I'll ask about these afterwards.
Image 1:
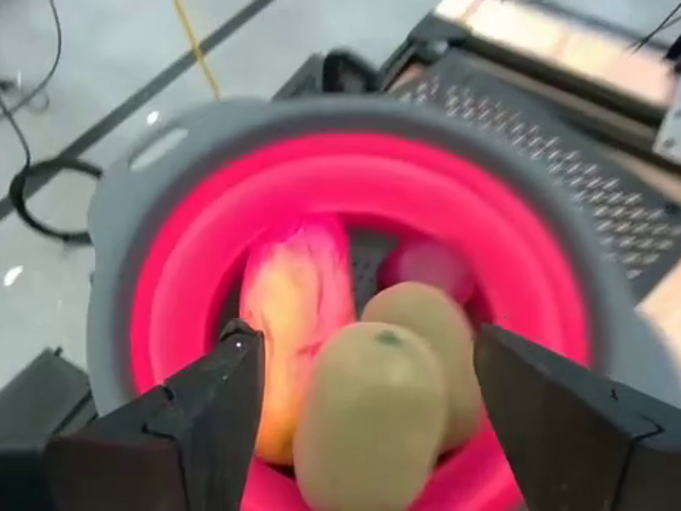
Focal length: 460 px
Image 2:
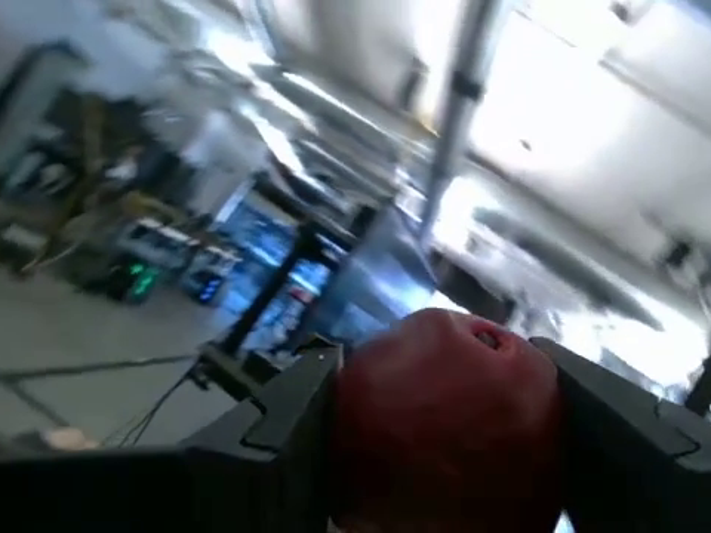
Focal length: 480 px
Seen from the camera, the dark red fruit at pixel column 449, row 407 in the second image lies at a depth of 3 inches.
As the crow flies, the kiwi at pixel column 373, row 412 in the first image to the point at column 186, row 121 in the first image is 6 inches.
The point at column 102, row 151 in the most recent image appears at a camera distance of 178 inches.
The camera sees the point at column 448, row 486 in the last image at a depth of 3 inches.
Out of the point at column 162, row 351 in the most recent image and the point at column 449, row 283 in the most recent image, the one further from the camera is the point at column 449, row 283 in the most recent image.
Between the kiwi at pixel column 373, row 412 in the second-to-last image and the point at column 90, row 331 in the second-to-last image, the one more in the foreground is the kiwi at pixel column 373, row 412 in the second-to-last image.
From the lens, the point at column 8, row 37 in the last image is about 179 inches away.
